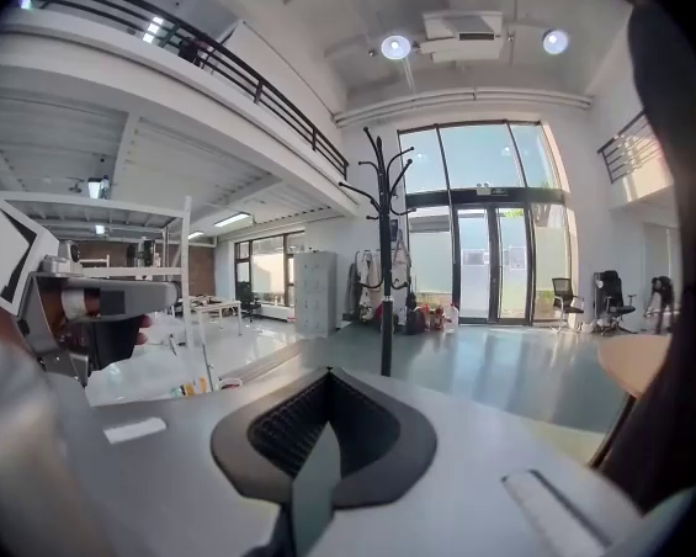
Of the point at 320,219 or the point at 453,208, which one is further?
the point at 320,219

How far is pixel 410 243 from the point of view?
141.57 inches

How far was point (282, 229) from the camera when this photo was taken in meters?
4.609

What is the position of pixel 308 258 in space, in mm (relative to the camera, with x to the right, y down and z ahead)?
(-807, -419, 3752)

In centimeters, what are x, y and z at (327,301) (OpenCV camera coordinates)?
(-41.0, 44.9, 362.7)

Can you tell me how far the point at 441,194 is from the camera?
130.82 inches

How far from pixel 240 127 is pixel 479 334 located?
163.68 inches

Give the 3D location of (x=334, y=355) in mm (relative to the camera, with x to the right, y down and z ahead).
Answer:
(-172, 1022, 2364)

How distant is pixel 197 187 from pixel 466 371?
4433 millimetres

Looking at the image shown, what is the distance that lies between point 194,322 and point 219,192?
325.9cm

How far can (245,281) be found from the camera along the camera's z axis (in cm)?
524.8

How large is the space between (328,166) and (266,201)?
1.478m

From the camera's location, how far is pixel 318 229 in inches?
161.17

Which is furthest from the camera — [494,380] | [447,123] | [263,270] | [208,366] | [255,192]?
[263,270]

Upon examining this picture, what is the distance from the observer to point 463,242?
328.1cm

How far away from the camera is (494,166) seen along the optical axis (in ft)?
9.352

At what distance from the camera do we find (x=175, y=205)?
8.495 ft

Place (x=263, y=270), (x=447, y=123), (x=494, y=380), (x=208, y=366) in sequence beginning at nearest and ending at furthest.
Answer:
(x=208, y=366), (x=494, y=380), (x=447, y=123), (x=263, y=270)

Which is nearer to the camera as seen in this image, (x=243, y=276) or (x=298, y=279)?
(x=298, y=279)

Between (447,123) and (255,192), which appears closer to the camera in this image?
(255,192)

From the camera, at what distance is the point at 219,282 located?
17.283 feet

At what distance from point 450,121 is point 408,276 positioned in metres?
3.487

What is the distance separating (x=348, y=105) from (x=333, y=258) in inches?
142.06
